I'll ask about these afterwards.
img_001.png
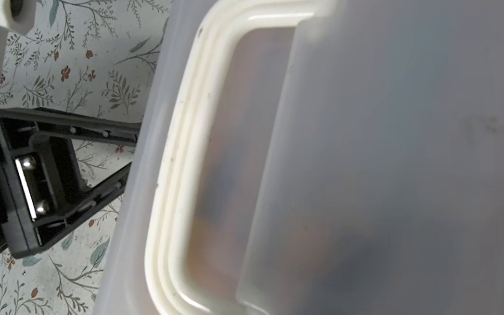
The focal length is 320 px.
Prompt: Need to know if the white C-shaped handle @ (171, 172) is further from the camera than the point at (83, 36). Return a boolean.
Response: false

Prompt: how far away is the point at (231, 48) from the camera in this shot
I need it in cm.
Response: 12.5

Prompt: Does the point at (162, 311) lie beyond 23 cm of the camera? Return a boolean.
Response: false

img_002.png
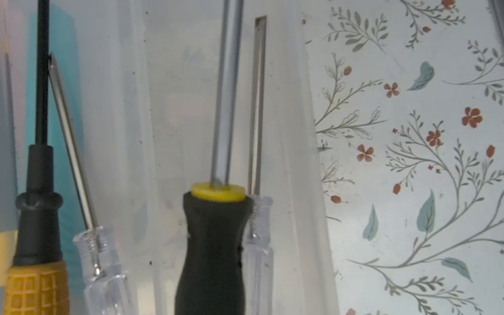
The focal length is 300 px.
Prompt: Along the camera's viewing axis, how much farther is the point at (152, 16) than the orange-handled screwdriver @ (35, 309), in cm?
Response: 15.5

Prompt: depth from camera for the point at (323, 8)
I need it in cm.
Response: 27.2

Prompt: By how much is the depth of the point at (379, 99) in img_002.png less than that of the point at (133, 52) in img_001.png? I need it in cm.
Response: 5.4

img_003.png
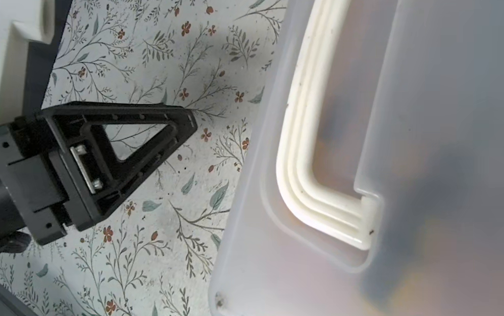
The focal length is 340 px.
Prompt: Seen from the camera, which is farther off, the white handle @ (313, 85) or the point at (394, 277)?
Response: white handle @ (313, 85)

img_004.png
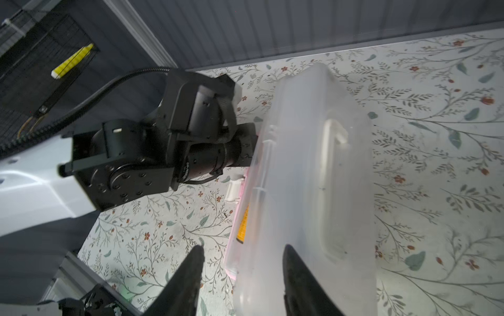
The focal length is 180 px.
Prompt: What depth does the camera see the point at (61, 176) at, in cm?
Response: 14.5

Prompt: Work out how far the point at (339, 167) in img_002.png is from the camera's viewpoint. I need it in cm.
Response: 25.6

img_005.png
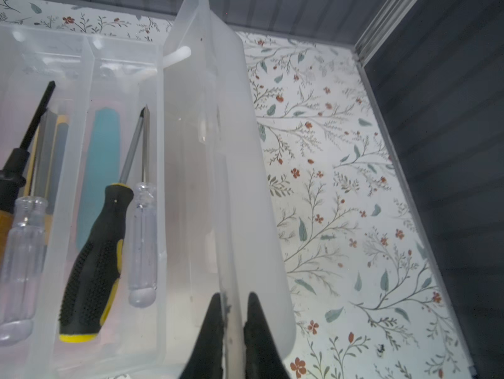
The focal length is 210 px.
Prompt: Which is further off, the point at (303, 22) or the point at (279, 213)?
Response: point at (303, 22)

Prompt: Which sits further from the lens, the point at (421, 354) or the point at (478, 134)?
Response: point at (478, 134)

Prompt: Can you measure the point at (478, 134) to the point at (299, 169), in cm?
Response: 29.0

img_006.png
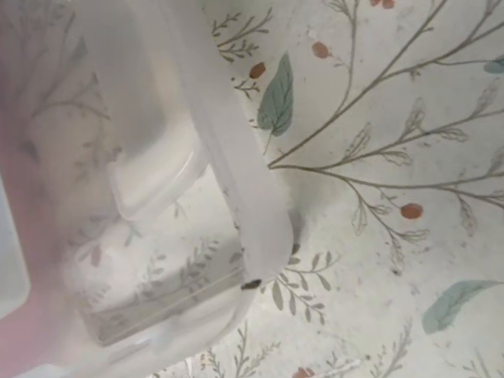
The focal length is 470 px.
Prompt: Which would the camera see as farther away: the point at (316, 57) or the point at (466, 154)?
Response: point at (316, 57)

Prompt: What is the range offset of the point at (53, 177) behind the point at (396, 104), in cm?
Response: 9.7

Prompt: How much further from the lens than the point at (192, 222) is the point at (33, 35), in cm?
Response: 5.1

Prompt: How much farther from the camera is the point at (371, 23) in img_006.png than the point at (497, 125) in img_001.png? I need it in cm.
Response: 8.1

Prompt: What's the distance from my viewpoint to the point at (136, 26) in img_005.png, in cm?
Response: 38.9

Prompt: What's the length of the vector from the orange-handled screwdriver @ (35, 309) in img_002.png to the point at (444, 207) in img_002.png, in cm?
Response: 28.4

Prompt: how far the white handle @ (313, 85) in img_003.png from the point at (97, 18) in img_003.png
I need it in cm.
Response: 50.7

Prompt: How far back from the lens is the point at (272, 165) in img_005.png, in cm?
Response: 36.0

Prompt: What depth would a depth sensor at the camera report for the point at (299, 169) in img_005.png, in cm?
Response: 37.1

